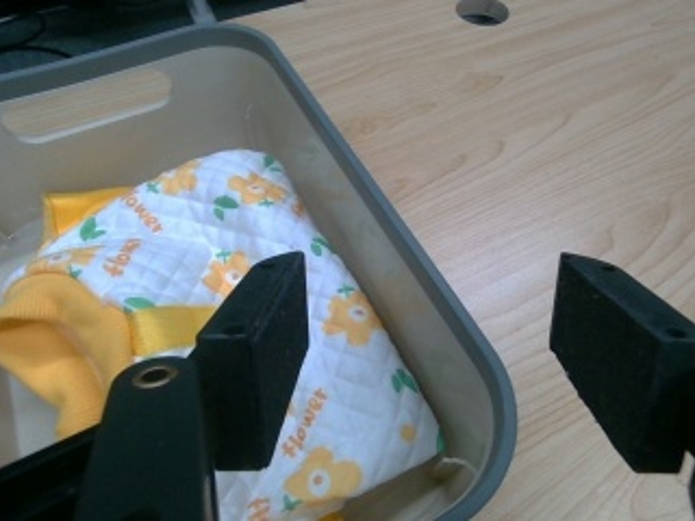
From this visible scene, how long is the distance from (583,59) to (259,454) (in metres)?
0.42

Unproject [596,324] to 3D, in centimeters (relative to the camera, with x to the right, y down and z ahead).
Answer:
(4.6, 1.2, 8.3)

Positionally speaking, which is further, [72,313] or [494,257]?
[494,257]

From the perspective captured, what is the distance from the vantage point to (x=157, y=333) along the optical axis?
0.20 metres

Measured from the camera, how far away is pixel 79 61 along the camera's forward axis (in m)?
0.24

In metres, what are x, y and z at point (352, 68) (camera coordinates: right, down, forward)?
(0.005, -0.154, 0.379)

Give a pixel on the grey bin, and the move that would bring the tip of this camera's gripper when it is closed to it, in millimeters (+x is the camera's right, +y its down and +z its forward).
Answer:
[383,218], offset (-4, -25, 79)

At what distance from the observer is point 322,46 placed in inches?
15.58

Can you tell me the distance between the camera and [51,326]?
21.7cm

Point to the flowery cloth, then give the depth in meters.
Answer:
[335, 365], 0.212 meters

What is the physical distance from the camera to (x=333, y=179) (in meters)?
0.23

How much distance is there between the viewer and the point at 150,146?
0.960 feet

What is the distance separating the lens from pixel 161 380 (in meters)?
0.07

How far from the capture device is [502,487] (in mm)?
211

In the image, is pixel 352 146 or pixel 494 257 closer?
pixel 494 257

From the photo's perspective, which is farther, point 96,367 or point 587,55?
point 587,55

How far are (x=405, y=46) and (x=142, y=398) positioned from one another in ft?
1.28

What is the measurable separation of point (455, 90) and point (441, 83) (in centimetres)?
1.2

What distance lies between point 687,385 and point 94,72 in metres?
0.28
